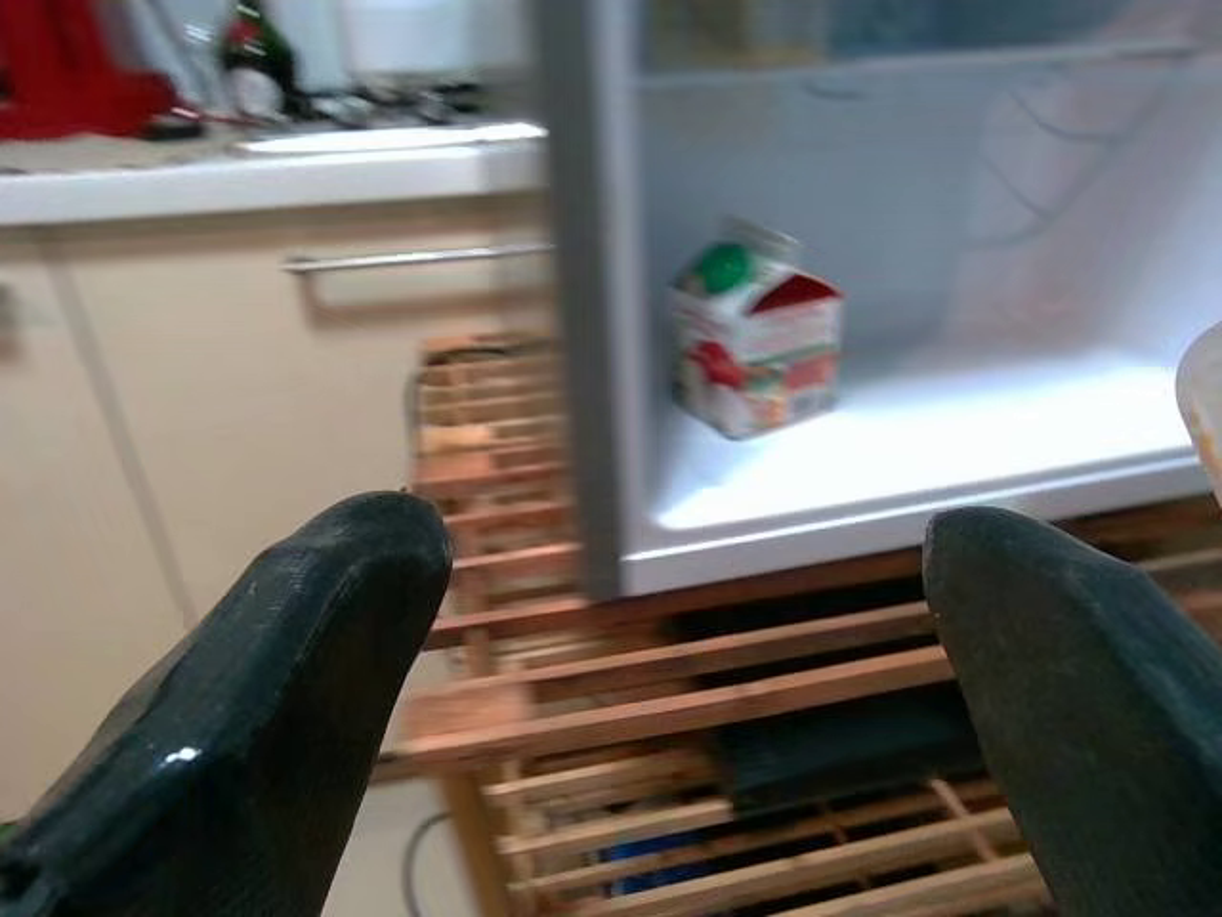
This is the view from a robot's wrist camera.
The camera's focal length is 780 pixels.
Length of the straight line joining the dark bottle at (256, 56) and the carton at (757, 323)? 88.8 cm
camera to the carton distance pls 40.5 cm
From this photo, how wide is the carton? 9.0 cm
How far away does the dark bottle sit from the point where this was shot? 97.0 cm
